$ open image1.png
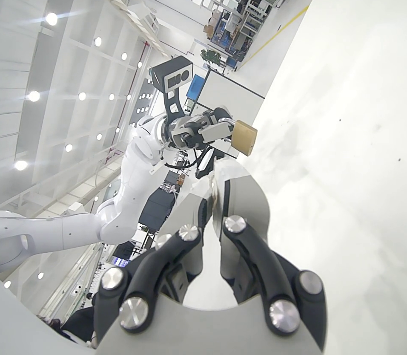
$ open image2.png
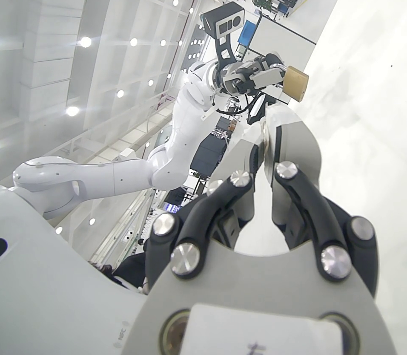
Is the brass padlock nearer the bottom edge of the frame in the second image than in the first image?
no
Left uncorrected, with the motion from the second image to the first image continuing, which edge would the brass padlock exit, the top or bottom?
bottom
